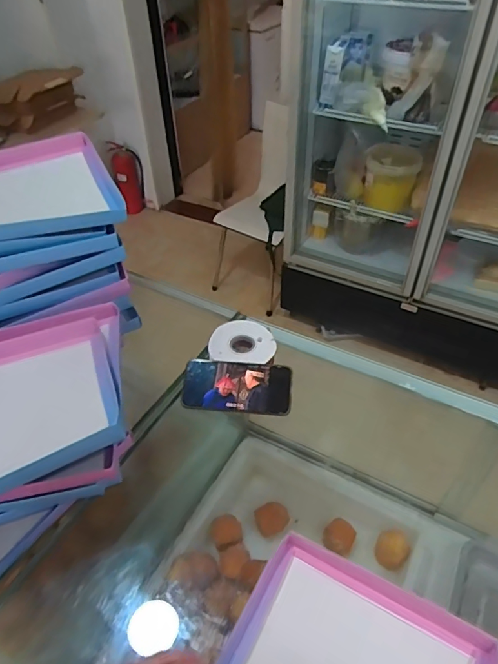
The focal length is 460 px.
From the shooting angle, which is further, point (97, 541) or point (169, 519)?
point (169, 519)

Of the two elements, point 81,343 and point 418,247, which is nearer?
point 81,343

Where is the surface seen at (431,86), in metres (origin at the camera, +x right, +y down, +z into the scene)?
(0.598, -0.805, 1.508)

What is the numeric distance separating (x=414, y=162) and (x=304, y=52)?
56.0cm

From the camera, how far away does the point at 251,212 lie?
2.382m

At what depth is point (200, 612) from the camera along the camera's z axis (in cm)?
72.0

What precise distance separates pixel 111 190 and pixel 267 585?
577 millimetres

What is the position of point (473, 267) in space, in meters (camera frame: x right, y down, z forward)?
(0.965, -0.276, 1.978)

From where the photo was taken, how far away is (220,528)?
85.4 centimetres

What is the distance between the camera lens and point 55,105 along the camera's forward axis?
227.5 cm

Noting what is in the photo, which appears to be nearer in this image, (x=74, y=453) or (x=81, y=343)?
(x=74, y=453)

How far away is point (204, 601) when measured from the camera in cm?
72.7

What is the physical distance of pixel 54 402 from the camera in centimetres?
67.3

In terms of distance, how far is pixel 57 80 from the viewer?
7.448 feet

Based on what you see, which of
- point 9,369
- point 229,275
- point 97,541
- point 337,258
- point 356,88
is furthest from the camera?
point 229,275

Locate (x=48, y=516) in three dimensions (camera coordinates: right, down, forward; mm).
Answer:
(-241, 221, 551)

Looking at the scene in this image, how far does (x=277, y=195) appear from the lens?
2364 millimetres

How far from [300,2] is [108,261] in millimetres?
1264

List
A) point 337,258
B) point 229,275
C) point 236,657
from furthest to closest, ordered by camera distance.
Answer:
point 229,275
point 337,258
point 236,657

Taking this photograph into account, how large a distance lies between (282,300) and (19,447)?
171.1cm

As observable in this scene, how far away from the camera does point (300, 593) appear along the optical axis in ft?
1.949

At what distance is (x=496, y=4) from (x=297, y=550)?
4.543 feet

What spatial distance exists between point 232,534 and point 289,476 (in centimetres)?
16.5
